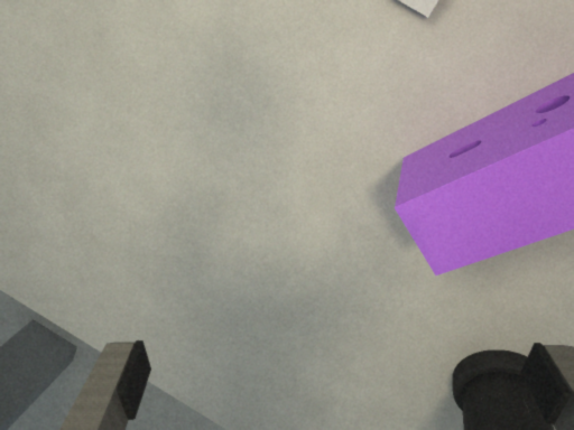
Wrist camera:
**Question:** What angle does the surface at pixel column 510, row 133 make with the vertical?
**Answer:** 0°

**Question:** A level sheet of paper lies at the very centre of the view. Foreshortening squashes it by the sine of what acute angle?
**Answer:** 57°

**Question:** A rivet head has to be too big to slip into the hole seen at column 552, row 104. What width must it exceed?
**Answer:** 20mm

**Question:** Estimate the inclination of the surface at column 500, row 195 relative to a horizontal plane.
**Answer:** 0°

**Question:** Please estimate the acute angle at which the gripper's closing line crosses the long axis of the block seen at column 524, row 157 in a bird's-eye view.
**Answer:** 34°

